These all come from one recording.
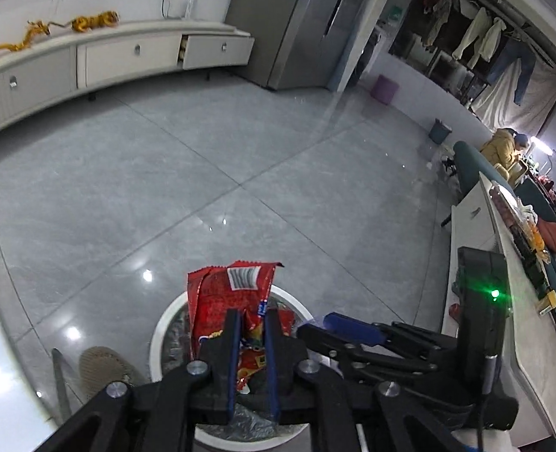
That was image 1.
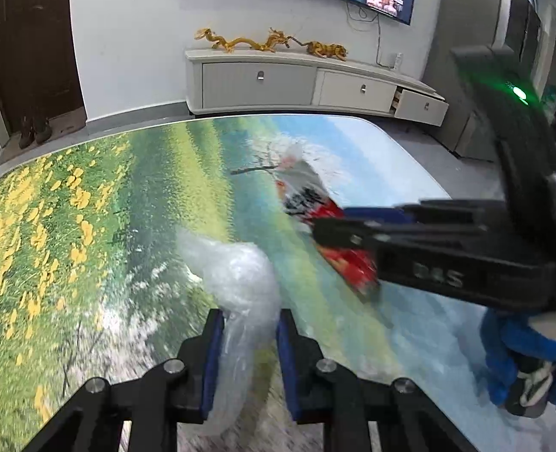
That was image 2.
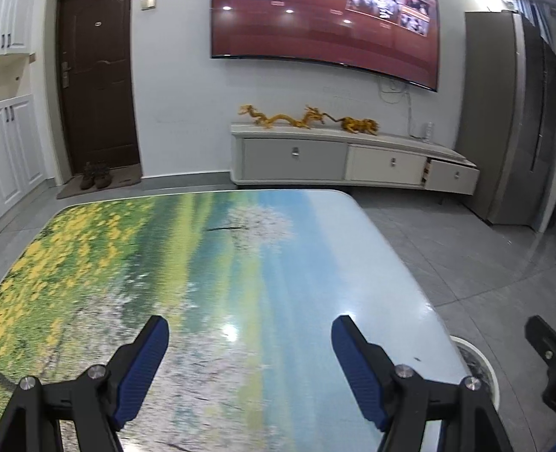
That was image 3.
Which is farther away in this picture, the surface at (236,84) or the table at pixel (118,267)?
The surface at (236,84).
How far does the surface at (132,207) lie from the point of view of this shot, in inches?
16.1 inches.
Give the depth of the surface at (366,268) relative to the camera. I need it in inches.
12.1 inches.
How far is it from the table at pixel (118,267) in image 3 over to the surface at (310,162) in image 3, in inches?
49.5 inches.
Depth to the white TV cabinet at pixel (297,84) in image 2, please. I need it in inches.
47.4 inches.
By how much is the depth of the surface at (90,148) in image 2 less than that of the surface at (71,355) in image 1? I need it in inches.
5.4 inches.
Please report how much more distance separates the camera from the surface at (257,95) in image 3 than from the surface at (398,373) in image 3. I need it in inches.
53.8 inches.
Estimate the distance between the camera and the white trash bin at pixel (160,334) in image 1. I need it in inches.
11.1 inches.
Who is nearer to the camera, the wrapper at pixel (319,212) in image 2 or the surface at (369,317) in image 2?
The surface at (369,317) in image 2.
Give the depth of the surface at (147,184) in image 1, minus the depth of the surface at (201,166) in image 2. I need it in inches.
21.4 inches.
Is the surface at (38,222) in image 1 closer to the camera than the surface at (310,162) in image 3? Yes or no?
Yes.
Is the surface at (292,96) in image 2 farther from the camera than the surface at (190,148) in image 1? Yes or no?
Yes.
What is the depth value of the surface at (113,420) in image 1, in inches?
1.7 inches.
